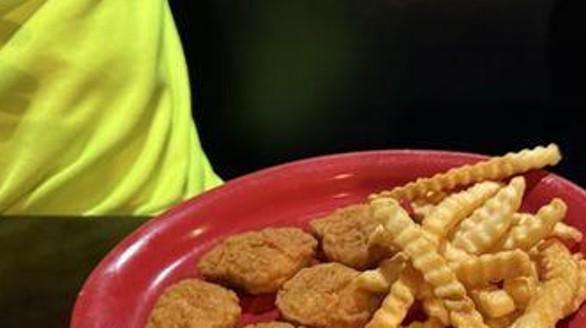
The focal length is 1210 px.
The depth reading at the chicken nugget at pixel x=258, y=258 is 536 millimetres.
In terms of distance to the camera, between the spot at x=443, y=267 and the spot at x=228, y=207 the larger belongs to the spot at x=228, y=207.
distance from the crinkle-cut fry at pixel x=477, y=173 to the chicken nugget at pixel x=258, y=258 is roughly 104 millimetres
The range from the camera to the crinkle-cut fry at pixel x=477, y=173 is 539 millimetres.
